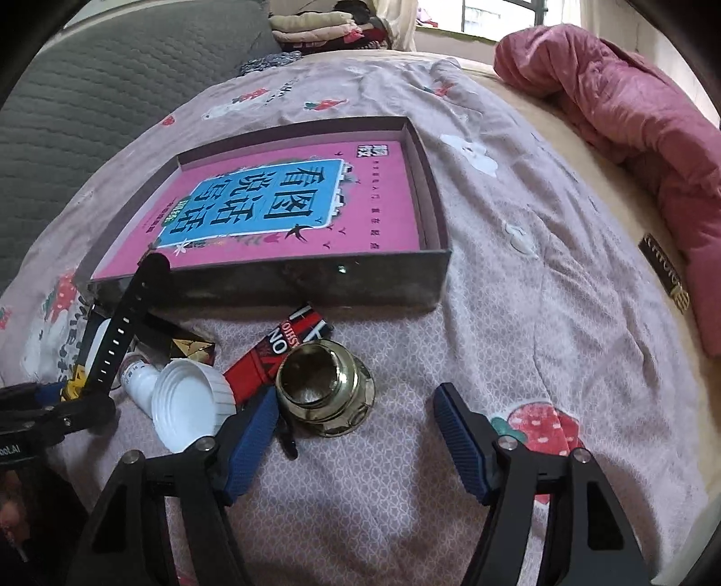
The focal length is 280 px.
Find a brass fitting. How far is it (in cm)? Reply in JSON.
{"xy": [327, 392], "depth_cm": 10.3}
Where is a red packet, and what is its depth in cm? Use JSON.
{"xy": [271, 356], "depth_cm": 13.5}
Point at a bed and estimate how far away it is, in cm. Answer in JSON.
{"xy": [518, 316], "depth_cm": 13.8}
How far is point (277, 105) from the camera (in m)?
0.384
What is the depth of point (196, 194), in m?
0.239
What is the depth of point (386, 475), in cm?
10.6
